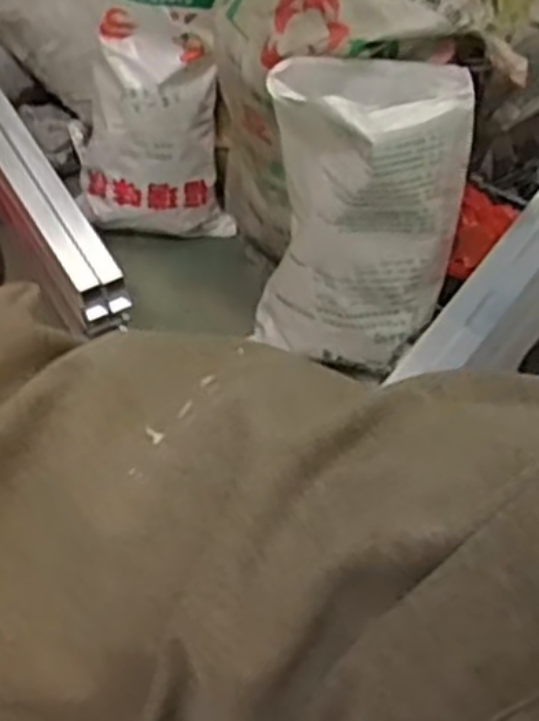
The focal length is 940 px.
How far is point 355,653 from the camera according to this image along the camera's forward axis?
205mm

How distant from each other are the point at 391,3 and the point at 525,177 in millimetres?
555

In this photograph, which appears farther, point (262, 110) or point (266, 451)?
point (262, 110)

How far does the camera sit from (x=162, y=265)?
2347 millimetres

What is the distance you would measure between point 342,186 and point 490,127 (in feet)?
1.88

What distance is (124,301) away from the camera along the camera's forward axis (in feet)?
6.70

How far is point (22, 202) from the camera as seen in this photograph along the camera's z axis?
2.10m

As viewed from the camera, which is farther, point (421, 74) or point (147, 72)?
point (147, 72)

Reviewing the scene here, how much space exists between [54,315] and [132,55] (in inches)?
24.91

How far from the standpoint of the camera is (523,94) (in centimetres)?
205.5

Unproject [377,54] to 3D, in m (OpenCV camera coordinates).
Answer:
(0.205, -0.579, 1.728)

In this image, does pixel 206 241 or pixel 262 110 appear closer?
pixel 262 110

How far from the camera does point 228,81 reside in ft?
6.59

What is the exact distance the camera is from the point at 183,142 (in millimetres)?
2177

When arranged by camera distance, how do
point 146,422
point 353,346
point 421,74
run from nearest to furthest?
point 146,422
point 421,74
point 353,346

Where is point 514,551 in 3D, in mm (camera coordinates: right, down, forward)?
(49, 38, 193)

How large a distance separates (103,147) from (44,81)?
1.320 ft

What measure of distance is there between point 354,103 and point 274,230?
49.8 cm

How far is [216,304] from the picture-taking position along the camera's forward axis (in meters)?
2.35

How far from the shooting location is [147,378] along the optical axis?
0.970ft

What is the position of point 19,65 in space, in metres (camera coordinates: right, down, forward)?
(-0.674, -0.794, 2.469)

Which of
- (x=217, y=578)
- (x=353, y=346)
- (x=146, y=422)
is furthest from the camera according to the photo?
(x=353, y=346)

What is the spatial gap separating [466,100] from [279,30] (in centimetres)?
40.7
